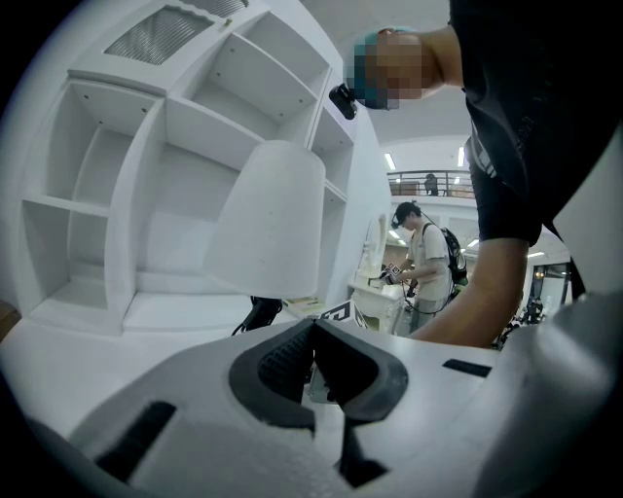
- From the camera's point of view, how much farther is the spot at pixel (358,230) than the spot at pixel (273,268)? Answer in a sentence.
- It's 47.0 inches deeper.
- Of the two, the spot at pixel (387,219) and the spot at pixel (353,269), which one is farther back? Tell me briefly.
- The spot at pixel (387,219).
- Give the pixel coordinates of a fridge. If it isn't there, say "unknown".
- unknown
